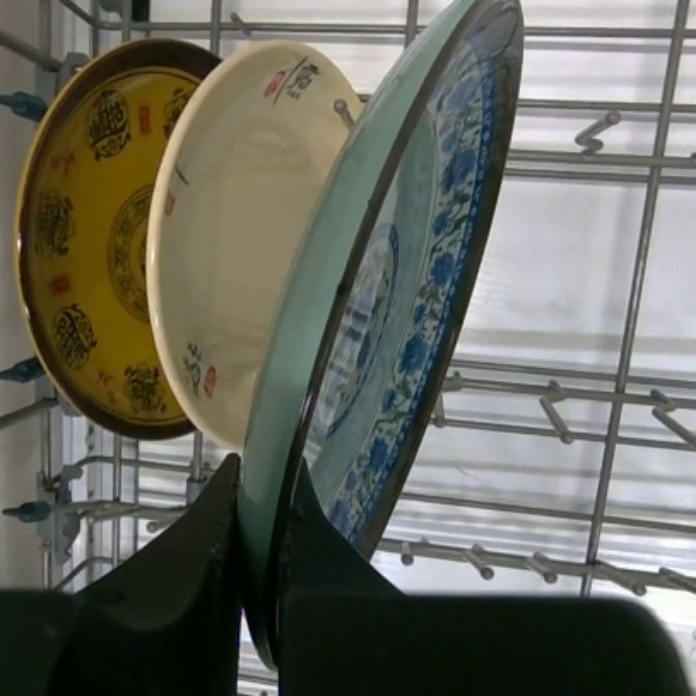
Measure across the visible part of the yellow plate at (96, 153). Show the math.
Real size ≈ 12.8 cm
Edge pixels: (96, 421), (124, 44)
Size in pixels = sqrt((124 - 96)^2 + (421 - 44)^2) = 378 px
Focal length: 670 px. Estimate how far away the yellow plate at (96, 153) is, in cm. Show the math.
Depth = focal length * real size / size in pixels = 670 * 12.8 / 378 = 22.7 cm
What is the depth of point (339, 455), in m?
0.19
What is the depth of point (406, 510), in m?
0.35
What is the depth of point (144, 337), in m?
0.27
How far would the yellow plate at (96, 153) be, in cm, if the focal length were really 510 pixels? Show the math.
Depth = focal length * real size / size in pixels = 510 * 12.8 / 378 = 17.3 cm
